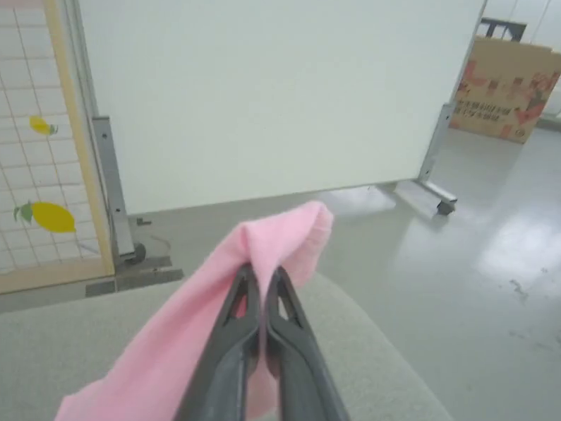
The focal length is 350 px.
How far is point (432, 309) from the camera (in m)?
0.96
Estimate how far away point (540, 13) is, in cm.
214.2
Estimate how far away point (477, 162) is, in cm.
178.9
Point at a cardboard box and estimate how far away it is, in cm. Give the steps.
Location: (514, 70)
Endpoints: (498, 137), (519, 43)
Apparent span = √((519 − 498)² + (137 − 43)²) = 96 px
Real span ≈ 50.6 cm
Depth = focal length × real span ÷ apparent span = 350 × 50.6 ÷ 96 = 184.5 cm
